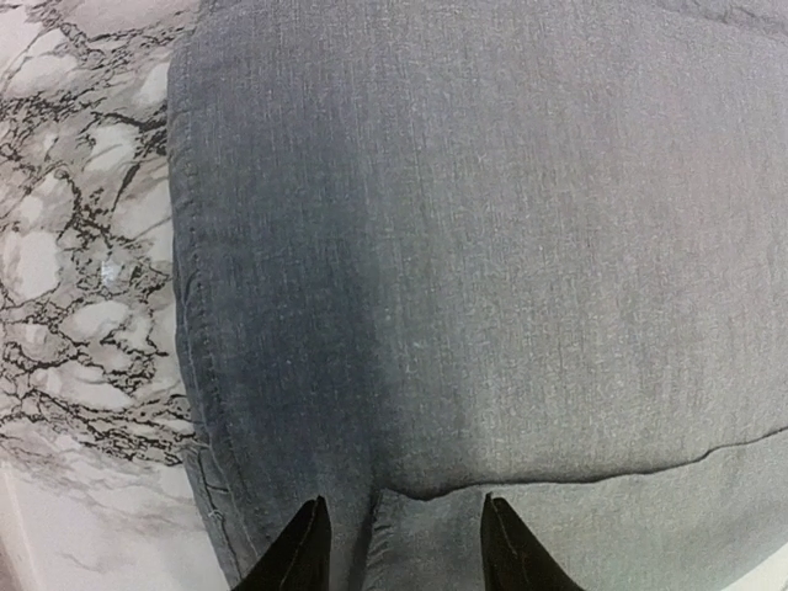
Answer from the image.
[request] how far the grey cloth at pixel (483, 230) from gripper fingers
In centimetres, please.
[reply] 7.7cm
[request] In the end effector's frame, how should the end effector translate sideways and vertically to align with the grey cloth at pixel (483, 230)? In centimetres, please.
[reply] 2.1cm to the right; 5.9cm up
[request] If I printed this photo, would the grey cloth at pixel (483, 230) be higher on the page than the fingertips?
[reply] yes
